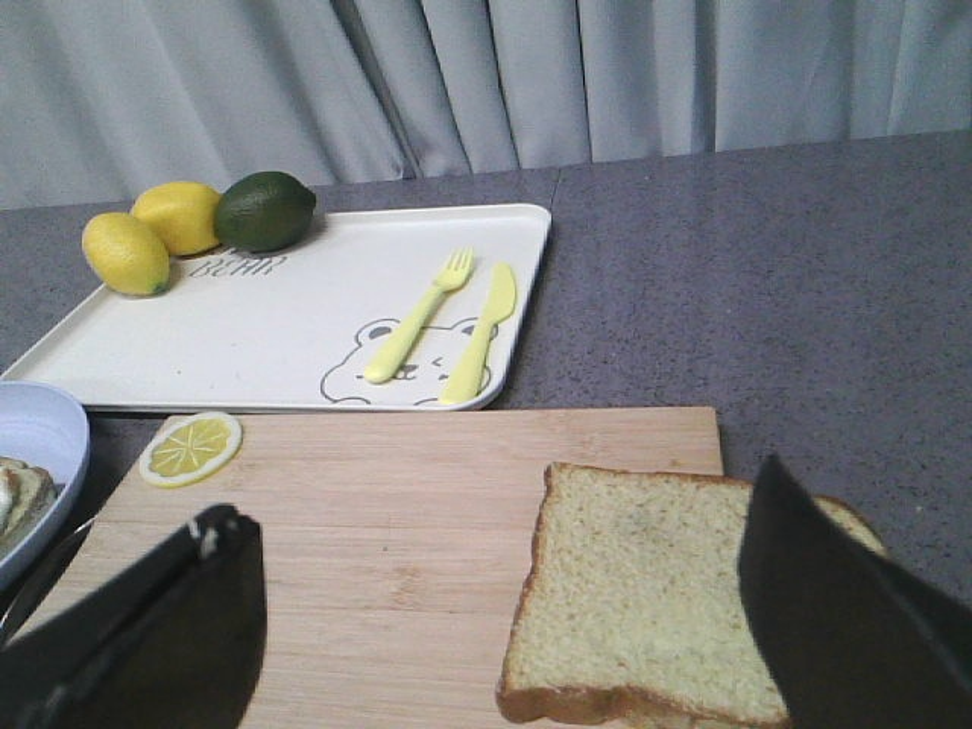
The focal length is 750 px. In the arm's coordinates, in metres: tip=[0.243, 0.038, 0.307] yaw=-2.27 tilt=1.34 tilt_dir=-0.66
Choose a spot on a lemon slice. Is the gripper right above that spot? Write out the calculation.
Lemon slice: pixel (187, 451)
Spot straight below the gripper: below the image
Offset right in the image ≈ -0.208 m
Offset up in the image ≈ 0.247 m
Image right, in the arm's axes = (cos(yaw), sin(yaw)) = (cos(-2.27), sin(-2.27)) = (-0.644, -0.765)
Image up, in the arm's axes = (-sin(yaw), cos(yaw)) = (0.765, -0.644)
Move = offset right × image right + offset up × image up = -0.208 × (-0.644, -0.765) + 0.247 × (0.765, -0.644) = (0.323, 0.000) m
Goal = tip + move = (0.243, 0.038) + (0.323, 0.000) = (0.566, 0.038) m
Distance to move = √(0.323² + 0.000²) = 0.323 m
Lined up (within 0.02 m)? 0.323 ≥ 0.02, so no
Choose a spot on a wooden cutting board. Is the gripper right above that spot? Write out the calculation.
Wooden cutting board: pixel (397, 517)
Spot straight below the gripper: below the image
Offset right in the image ≈ -0.079 m
Offset up in the image ≈ 0.183 m
Image right, in the arm's axes = (cos(yaw), sin(yaw)) = (cos(-2.27), sin(-2.27)) = (-0.644, -0.765)
Image up, in the arm's axes = (-sin(yaw), cos(yaw)) = (0.765, -0.644)
Move = offset right × image right + offset up × image up = -0.079 × (-0.644, -0.765) + 0.183 × (0.765, -0.644) = (0.191, -0.057) m
Goal = tip + move = (0.243, 0.038) + (0.191, -0.057) = (0.434, -0.019) m
Distance to move = √(0.191² + (-0.057)²) = 0.199 m
Lined up (within 0.02 m)? 0.199 ≥ 0.02, so no
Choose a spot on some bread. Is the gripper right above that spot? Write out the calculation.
Bread: pixel (629, 631)
Spot straight below the gripper: below the image
Offset right in the image ≈ 0.023 m
Offset up in the image ≈ 0.099 m
Image right, in the arm's axes = (cos(yaw), sin(yaw)) = (cos(-2.27), sin(-2.27)) = (-0.644, -0.765)
Image up, in the arm's axes = (-sin(yaw), cos(yaw)) = (0.765, -0.644)
Move = offset right × image right + offset up × image up = 0.023 × (-0.644, -0.765) + 0.099 × (0.765, -0.644) = (0.061, -0.081) m
Goal = tip + move = (0.243, 0.038) + (0.061, -0.081) = (0.304, -0.043) m
Distance to move = √(0.061² + (-0.081)²) = 0.101 m
Lined up (within 0.02 m)? 0.101 ≥ 0.02, so no
